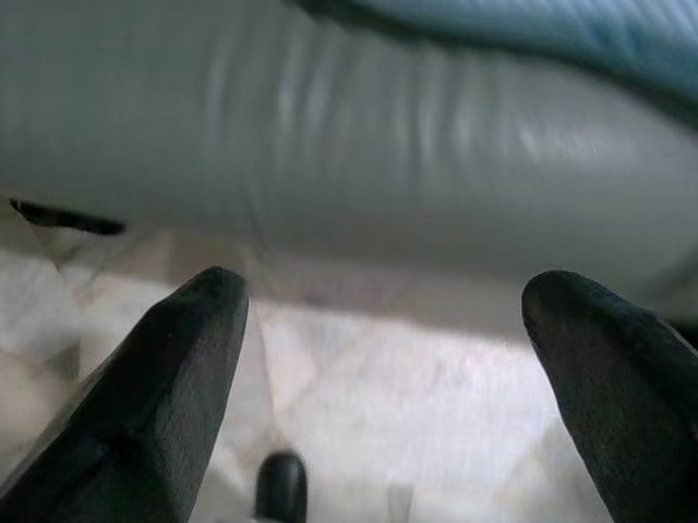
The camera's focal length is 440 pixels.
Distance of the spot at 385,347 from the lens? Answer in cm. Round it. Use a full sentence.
From the lens, the spot at 385,347 is about 67 centimetres away.
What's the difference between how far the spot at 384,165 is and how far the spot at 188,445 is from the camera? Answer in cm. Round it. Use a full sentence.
The front-to-back separation from the spot at 188,445 back to the spot at 384,165 is 19 centimetres.
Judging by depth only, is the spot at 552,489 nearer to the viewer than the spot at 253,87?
no
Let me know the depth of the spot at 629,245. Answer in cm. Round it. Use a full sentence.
Along the camera's viewing axis, the spot at 629,245 is 27 centimetres out.
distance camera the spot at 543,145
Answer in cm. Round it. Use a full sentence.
The camera depth at the spot at 543,145 is 25 centimetres.
